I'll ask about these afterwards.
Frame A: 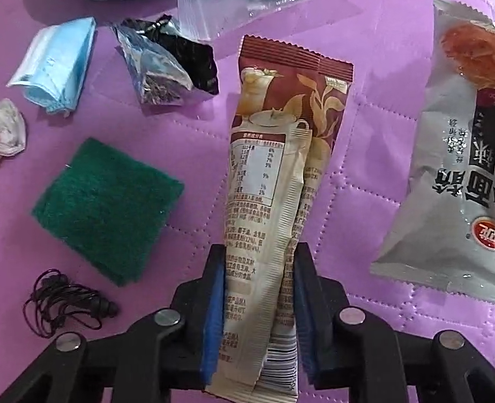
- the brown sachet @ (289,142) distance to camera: 123 mm
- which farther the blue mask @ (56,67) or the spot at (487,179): the blue mask @ (56,67)
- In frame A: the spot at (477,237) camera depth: 109 mm
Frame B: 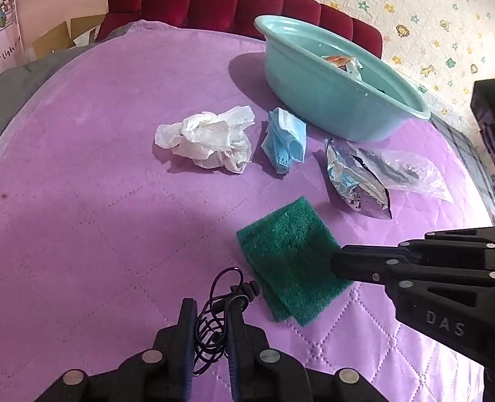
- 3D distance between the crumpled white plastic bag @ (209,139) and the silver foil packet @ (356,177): 139 mm
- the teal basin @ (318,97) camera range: 270 mm
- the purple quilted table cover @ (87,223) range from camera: 158 mm
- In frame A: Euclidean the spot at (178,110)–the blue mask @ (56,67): 85 mm
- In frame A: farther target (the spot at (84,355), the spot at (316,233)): the spot at (316,233)
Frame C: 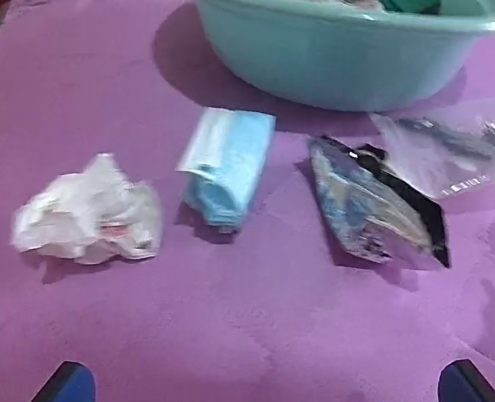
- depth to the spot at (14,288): 193 mm
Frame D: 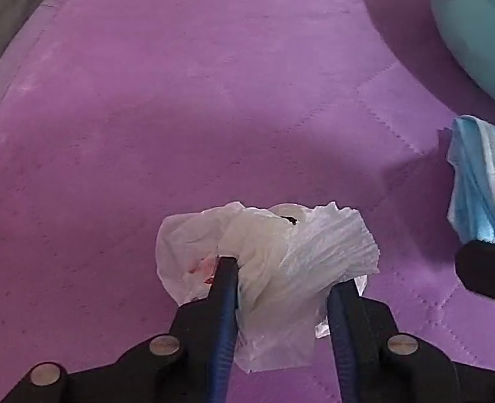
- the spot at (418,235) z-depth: 183 mm
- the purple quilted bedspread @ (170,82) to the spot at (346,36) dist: 121 mm
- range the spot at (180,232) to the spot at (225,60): 124 mm
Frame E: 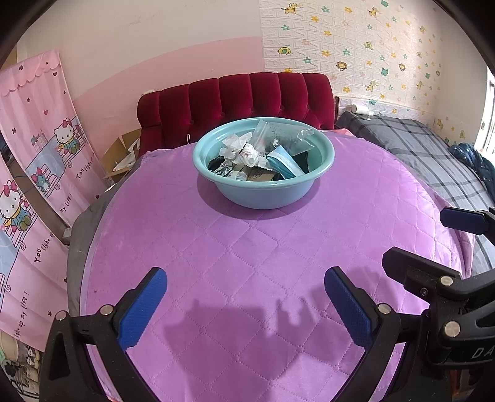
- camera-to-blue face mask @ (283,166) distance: 327 mm
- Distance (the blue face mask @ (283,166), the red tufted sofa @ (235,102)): 856 mm
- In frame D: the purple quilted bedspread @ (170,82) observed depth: 215 mm
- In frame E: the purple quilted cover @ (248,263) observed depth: 287 mm
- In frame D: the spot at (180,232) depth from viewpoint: 144 mm
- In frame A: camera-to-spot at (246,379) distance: 104 mm
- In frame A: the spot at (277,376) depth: 109 mm
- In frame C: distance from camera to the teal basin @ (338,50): 216 mm
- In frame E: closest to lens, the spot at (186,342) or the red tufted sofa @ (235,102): the spot at (186,342)
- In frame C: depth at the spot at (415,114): 279 mm
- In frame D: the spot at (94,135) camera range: 196 mm
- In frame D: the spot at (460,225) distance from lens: 168 mm
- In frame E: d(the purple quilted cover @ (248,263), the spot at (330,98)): 1192 mm
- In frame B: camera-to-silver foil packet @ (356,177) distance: 228 mm
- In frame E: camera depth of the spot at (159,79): 908 mm
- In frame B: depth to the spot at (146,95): 260 mm
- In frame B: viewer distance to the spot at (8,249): 124 mm
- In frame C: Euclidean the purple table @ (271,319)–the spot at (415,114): 187 mm
